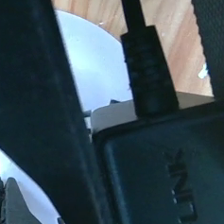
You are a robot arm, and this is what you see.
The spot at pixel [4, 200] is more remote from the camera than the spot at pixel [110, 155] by four centimetres.
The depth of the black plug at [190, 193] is seven centimetres.
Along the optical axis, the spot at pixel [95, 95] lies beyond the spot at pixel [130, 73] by nine centimetres.
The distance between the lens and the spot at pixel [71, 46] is seventeen centimetres.
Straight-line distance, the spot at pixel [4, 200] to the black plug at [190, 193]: six centimetres.
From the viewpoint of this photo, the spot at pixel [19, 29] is three centimetres away.
